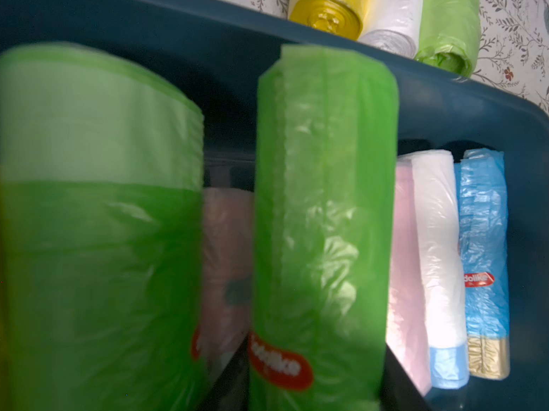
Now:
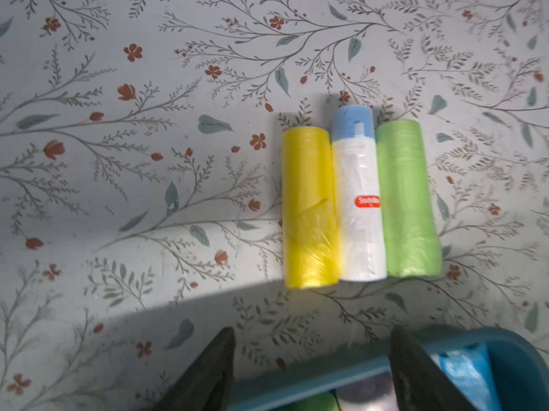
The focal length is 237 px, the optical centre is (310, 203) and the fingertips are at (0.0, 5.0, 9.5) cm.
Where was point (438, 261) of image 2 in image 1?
[476, 48]
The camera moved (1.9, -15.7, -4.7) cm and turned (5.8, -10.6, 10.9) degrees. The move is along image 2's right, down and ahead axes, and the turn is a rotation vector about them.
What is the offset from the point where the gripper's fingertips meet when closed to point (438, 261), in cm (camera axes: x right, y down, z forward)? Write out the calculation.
In image 1: (476, 48)
Lens distortion: small
With the camera's turn undone = (476, 48) rotated by (-5.8, 10.6, -10.9) degrees = (501, 27)
Disparity in y = 27 - 261 = -234 px
Pixels from centre = 27 - 203 = -176 px
Depth = (focal length · move down - pixels from centre · move ahead) / disparity = (237 · (-15.7) - (-176) · (-4.7)) / (-234) = (-3720.9 - 827.2) / (-234) = -4548.1 / (-234) = 19.4 cm
Right of the camera ≈ 10.5 cm
Down from the camera ≈ 4.4 cm
From the fingertips = (right, down, depth) - fingertips = (10.5, 4.4, 19.4) - (0.0, 5.0, 9.5) = (10.5, -0.6, 9.9) cm
If I closed now, would that point be between the fingertips? no
